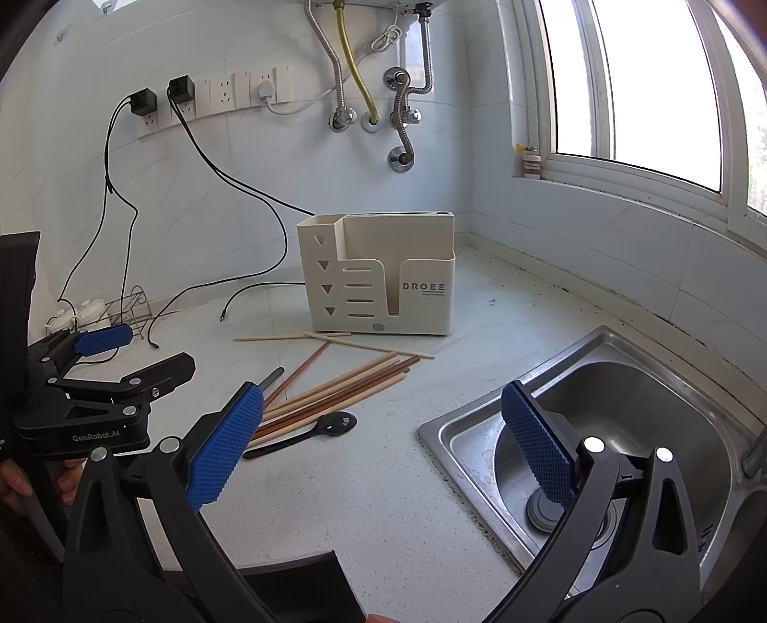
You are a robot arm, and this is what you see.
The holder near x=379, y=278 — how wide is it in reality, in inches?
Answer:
8.4 inches.
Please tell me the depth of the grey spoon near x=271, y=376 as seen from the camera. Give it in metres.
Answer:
0.368 metres.
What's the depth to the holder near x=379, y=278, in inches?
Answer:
15.9 inches.
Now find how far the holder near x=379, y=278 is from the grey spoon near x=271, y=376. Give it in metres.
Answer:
0.199 metres.
